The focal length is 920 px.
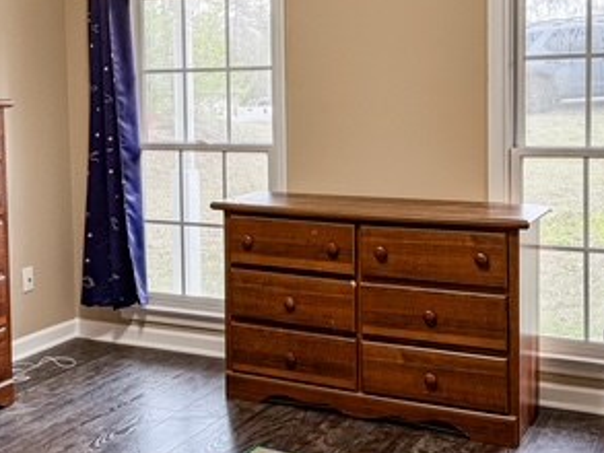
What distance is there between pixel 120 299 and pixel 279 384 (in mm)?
1132

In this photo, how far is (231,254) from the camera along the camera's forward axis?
3.88 m

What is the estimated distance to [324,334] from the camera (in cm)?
371

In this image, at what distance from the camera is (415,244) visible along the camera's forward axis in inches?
137

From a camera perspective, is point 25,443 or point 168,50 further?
point 168,50

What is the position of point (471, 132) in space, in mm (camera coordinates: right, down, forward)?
(695, -392, 3846)

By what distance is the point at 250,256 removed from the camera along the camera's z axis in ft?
12.6

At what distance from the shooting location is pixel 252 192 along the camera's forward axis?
440 centimetres

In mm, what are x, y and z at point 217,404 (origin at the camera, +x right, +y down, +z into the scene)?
(-354, 732, 3872)

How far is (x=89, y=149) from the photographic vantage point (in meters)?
4.59

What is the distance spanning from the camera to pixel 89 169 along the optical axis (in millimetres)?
4574

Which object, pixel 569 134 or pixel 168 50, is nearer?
pixel 569 134

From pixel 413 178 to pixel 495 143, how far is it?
0.39 metres

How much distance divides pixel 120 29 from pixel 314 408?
6.67 feet

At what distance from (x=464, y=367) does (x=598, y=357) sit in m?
0.64

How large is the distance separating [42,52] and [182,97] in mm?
752

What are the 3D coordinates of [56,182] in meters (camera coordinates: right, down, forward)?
(-1.27, -0.23, 4.70)

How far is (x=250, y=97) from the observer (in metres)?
4.38

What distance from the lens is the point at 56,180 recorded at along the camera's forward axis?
4702 mm

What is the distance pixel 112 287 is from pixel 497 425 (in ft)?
6.71
